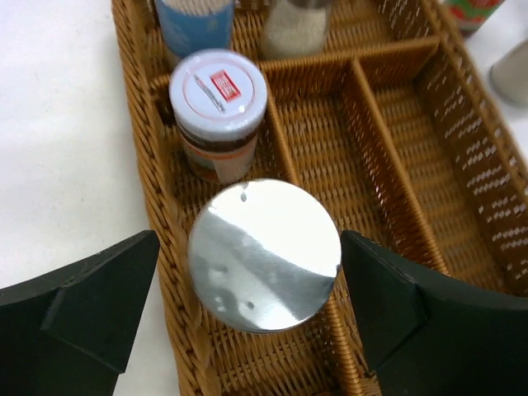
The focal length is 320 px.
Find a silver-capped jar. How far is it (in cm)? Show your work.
Location: (265, 251)
Endpoints: (264, 179), (264, 332)
Apparent size = 332 - 179 = 153 px
Real size ≈ 5.7 cm
Distance from the camera = focal length * real size / apparent size = 320 * 5.7 / 153 = 11.9 cm
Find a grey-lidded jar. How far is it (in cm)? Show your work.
Location: (295, 28)
Endpoints: (263, 29), (327, 29)
Apparent size = 327 - 263 = 64 px
Real size ≈ 5.9 cm
Distance from the camera = focal length * real size / apparent size = 320 * 5.9 / 64 = 29.5 cm
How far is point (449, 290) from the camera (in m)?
0.075
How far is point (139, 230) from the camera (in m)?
0.273
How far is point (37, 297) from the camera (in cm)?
7.3
